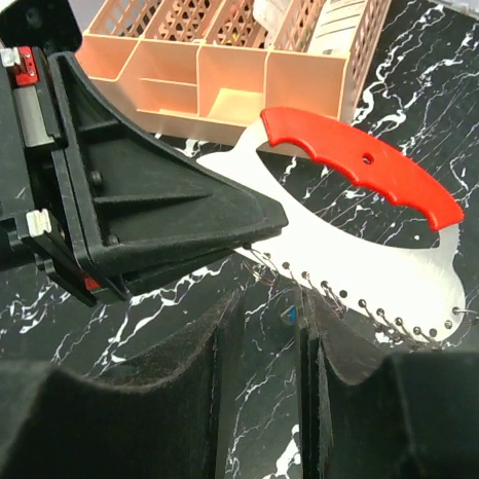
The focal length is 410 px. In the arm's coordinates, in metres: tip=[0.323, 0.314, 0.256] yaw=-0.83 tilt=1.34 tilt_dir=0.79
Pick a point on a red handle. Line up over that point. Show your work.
Red handle: at (370, 163)
Going straight down, the gripper lands at: (333, 382)
Offset right in the picture ≈ 0.044 m
Offset up in the picture ≈ 0.078 m
Picture right, in the arm's axes = (cos(yaw), sin(yaw)) = (cos(-0.83), sin(-0.83)) = (0.675, -0.738)
Picture up, in the arm's axes = (-sin(yaw), cos(yaw)) = (0.738, 0.675)
Move = offset right × picture right + offset up × picture up = 0.044 × (0.675, -0.738) + 0.078 × (0.738, 0.675) = (0.087, 0.020) m
New position = tip + move = (0.323, 0.314) + (0.087, 0.020) = (0.410, 0.334) m
Length of the move = √(0.087² + 0.020²) = 0.089 m
Lined up to begin with (within 0.02 m)? 0.089 ≥ 0.02, so no
